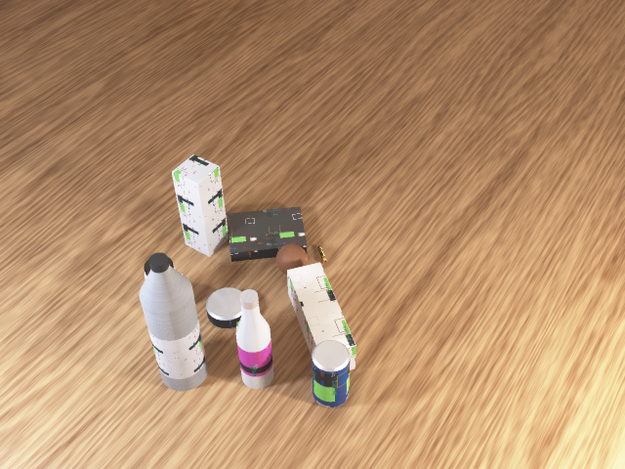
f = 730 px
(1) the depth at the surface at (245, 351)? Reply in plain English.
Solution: The surface at (245, 351) is at a depth of 1.27m.
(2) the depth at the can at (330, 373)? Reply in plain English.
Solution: The can at (330, 373) is at a depth of 1.24m.
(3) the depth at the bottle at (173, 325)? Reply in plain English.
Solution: The bottle at (173, 325) is at a depth of 1.22m.
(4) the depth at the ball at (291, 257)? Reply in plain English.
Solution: The ball at (291, 257) is at a depth of 1.50m.
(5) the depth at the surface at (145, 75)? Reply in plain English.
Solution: The surface at (145, 75) is at a depth of 2.10m.
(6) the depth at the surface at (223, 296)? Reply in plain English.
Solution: The surface at (223, 296) is at a depth of 1.47m.
